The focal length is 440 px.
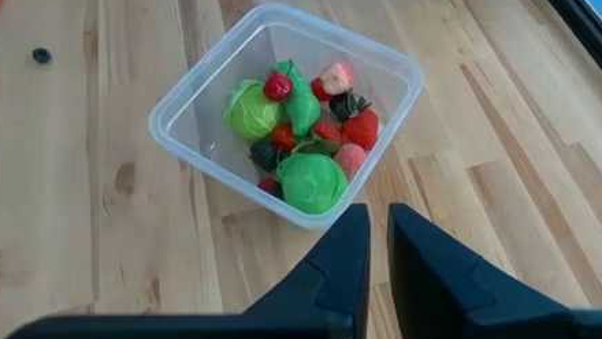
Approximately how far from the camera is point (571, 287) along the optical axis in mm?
340

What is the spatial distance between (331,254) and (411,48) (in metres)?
0.434

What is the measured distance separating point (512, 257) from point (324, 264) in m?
0.331

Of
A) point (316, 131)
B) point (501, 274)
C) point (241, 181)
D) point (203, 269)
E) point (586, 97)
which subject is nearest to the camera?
point (501, 274)

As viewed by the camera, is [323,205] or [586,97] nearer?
[323,205]

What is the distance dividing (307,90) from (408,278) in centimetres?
32.0

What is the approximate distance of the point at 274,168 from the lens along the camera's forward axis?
0.388 m

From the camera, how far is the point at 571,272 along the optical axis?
0.345 metres

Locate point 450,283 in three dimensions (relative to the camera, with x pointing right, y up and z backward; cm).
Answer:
(2.2, -1.7, -6.6)

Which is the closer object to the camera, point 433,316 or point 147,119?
point 433,316

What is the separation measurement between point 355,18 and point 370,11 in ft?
0.069

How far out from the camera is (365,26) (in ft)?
1.605

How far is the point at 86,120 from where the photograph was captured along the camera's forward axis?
0.437 metres

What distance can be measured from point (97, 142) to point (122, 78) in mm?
79

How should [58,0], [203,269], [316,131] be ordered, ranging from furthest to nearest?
[58,0] → [316,131] → [203,269]

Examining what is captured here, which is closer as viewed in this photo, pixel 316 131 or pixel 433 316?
pixel 433 316

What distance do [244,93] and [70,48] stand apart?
230 millimetres

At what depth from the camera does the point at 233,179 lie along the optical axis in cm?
33.5

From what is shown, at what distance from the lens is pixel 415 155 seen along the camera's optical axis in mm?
404

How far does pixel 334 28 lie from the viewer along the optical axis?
15.44 inches

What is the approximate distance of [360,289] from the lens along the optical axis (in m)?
0.067

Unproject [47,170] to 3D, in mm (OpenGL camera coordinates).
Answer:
(-225, 0, -411)

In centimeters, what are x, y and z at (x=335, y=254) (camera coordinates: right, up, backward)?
(0.6, -1.5, -7.7)
